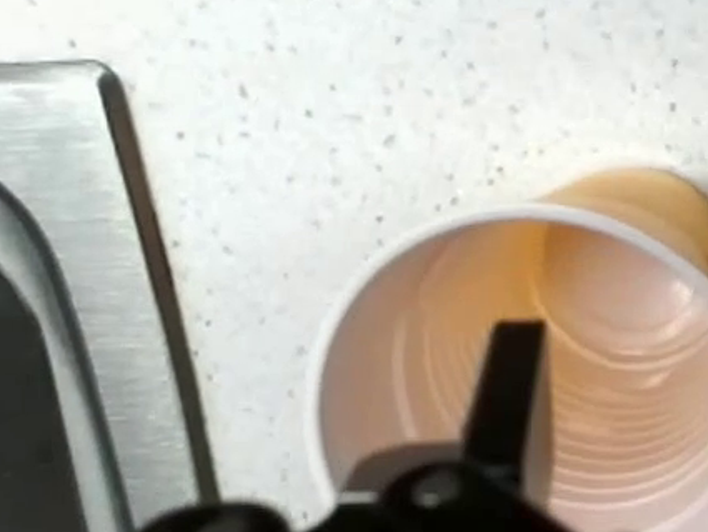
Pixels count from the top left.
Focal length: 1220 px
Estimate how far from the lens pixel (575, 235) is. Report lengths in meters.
Pixel (575, 235) has a depth from the camera of 0.337 meters.
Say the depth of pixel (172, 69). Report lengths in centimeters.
From the viewpoint of this photo, pixel (172, 69) is 36.9 centimeters away.
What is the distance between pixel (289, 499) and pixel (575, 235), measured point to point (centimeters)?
distance from pixel (289, 499) to pixel (575, 235) is roughly 12.7 centimeters
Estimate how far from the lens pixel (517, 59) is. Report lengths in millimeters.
Pixel (517, 59) is at a depth of 331 millimeters.
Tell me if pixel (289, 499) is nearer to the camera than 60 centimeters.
yes
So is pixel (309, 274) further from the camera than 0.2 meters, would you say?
yes
